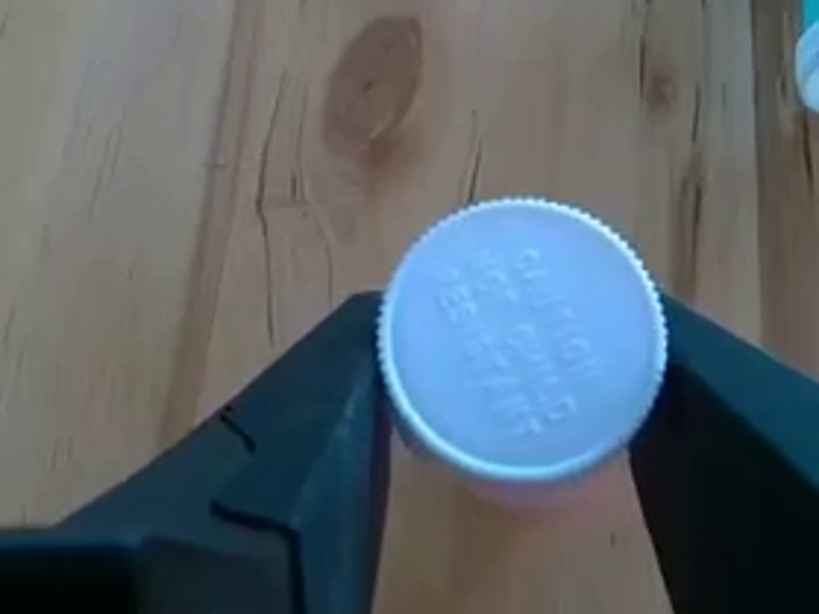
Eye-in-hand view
is the pink medicine bottle thinner than 0.01 meters across
(yes/no)
=> No
How wide should I open the fingers to get around the white cap in m?
=> 0.026 meters
camera to the white cap distance pls
I need it in m.
=> 0.086 meters
